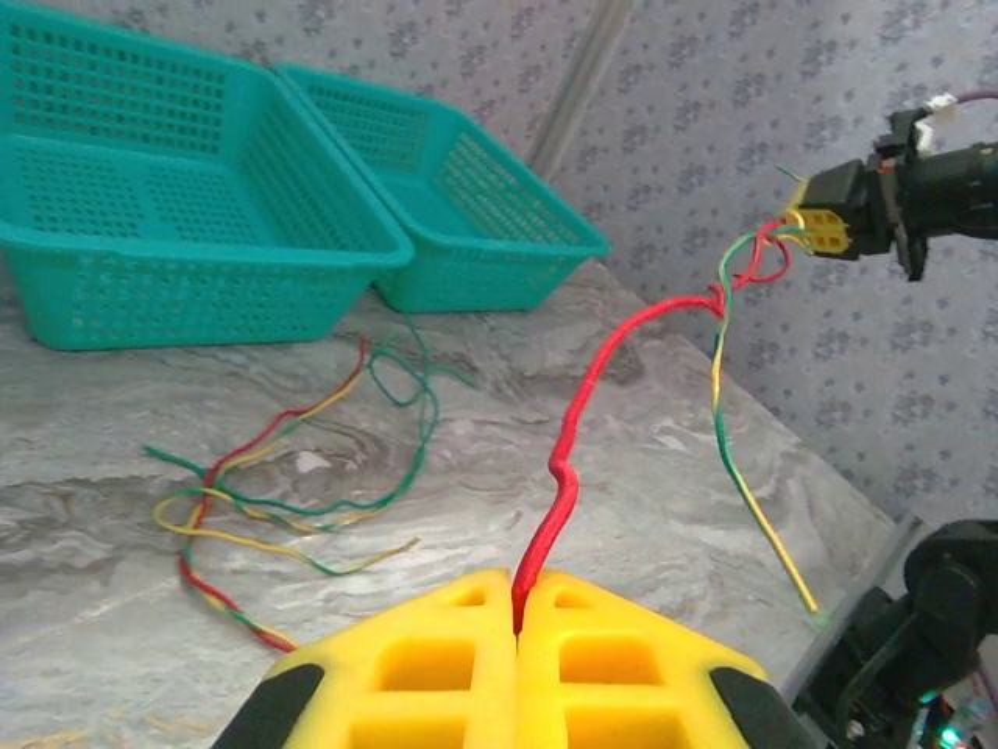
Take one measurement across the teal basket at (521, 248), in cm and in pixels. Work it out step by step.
Physical span: about 34.4 cm
Edges: (284, 80), (536, 305)
Span in the image = sqrt((536 - 284)^2 + (305 - 80)^2) = 338 px
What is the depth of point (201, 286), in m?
0.380
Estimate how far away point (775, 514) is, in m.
0.595
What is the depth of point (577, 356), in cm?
66.5
